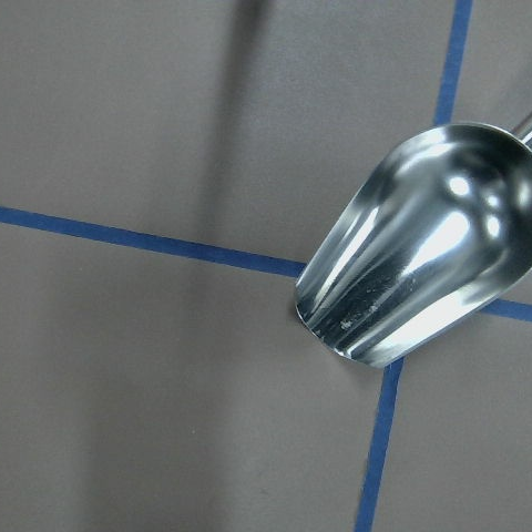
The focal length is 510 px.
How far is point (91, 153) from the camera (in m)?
0.327
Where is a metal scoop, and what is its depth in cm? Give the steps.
Pixel: (448, 224)
Opposite edges: (401, 144), (496, 296)
Size in the image = √((496 − 401)² + (296 − 144)²) = 179 px
Real size ≈ 9.6 cm
Distance = focal length × real size / size in the image = 510 × 9.6 / 179 = 27.4 cm
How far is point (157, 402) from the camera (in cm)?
32.1
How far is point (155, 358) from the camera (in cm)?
32.2
